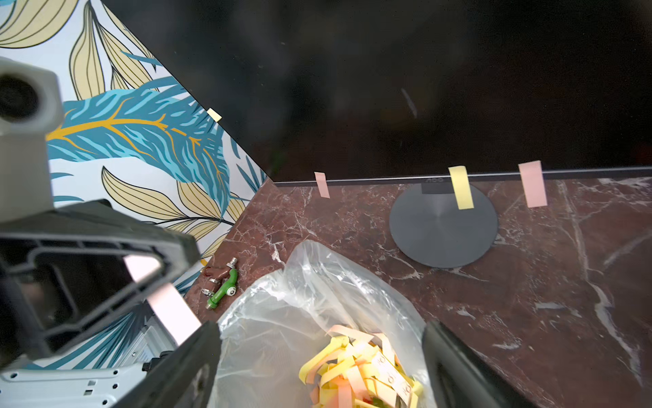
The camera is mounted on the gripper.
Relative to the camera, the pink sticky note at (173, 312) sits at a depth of thirteen centimetres.
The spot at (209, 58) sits twenty-seven centimetres from the camera.
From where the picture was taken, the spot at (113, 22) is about fifty centimetres away.
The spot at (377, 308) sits nineteen centimetres from the camera.
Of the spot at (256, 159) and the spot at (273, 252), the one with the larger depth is the spot at (273, 252).
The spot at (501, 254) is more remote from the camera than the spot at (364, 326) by eight centimetres.
